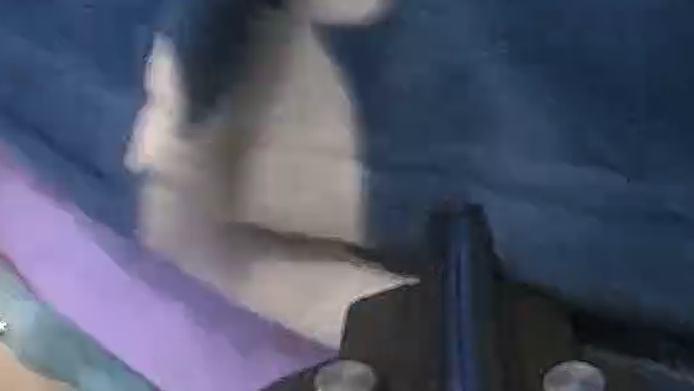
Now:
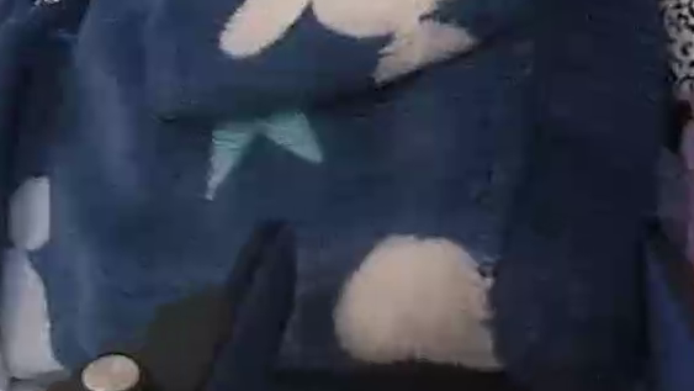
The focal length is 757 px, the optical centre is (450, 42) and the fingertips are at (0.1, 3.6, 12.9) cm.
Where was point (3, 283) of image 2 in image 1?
[249, 64]
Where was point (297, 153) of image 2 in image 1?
out of view
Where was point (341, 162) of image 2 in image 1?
out of view
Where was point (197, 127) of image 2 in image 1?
out of view
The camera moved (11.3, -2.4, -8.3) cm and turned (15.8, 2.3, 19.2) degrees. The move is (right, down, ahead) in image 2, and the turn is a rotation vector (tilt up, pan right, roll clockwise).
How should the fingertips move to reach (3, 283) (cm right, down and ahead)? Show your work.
Same point in image 1: (249, 64)
Lens distortion: too large to triangulate
Estimated depth ≈ 21.5 cm
Right of the camera ≈ -15.2 cm
Down from the camera ≈ 8.2 cm
Offset = (right, down, depth) − fingertips = (-15.2, 8.2, 21.5) − (0.1, 3.6, 12.9) = (-15.3, 4.6, 8.6) cm
Between the fingers? no
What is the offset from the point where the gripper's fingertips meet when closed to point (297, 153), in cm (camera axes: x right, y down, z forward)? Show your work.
Same point in image 1: out of view, so can't triangulate
Estimated depth ≈ 15.4 cm
Right of the camera = (x − centre x) × depth ÷ focal length = (297 − 450) × 15.4 ÷ 757 = -3.1 cm
Down from the camera = (y − centre y) × depth ÷ focal length = (153 − 42) × 15.4 ÷ 757 = 2.3 cm
Offset = (right, down, depth) − fingertips = (-3.1, 2.3, 15.4) − (0.1, 3.6, 12.9) = (-3.2, -1.3, 2.5) cm
Between the fingers? no
